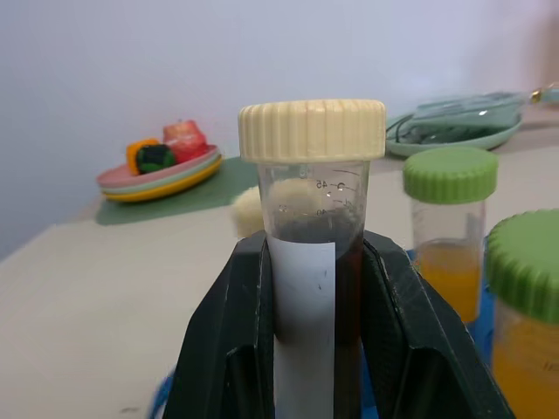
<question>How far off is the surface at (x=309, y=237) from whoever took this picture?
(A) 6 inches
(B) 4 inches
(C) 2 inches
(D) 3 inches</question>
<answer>(D) 3 inches</answer>
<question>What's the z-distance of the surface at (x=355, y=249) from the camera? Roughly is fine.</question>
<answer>3 inches</answer>
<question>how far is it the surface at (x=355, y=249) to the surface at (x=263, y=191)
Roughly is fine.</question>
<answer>1 inch</answer>
